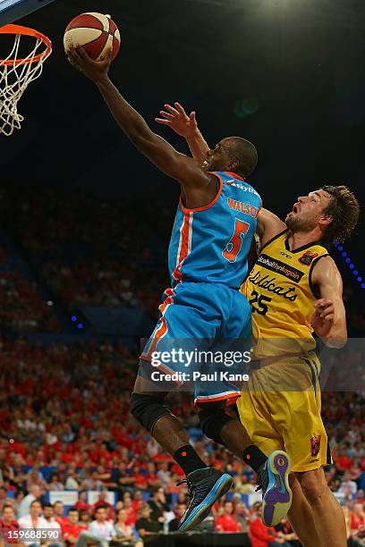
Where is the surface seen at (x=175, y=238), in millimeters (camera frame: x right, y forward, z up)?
(-41, 5238, 214)

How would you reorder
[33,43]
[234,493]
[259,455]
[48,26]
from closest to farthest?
[259,455] < [33,43] < [234,493] < [48,26]

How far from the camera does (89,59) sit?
4.91 meters

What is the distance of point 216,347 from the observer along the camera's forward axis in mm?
5145

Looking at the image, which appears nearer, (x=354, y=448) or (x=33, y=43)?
(x=33, y=43)

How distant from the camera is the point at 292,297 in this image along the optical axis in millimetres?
5676

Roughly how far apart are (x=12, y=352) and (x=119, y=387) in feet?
8.31

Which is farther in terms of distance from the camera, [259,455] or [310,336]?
[310,336]

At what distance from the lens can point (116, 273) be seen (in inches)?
965

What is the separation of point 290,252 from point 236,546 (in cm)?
627

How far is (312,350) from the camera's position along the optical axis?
5.84 m

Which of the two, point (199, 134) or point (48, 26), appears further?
point (48, 26)

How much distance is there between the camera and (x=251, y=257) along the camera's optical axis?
242 inches

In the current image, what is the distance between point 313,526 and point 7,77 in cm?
464

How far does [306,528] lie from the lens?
5.49m

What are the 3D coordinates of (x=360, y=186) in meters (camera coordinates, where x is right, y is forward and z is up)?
(2.87, 13.96, 1.41)

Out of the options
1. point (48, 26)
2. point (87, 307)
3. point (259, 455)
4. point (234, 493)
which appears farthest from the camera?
point (87, 307)

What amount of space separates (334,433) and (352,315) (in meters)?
6.06

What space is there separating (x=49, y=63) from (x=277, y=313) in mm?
14818

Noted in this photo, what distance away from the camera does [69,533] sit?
1116 cm

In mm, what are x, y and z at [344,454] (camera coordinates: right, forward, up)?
(3208, 17094, -3579)

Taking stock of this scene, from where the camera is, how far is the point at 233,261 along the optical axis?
525cm

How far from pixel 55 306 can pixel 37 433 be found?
7405 mm
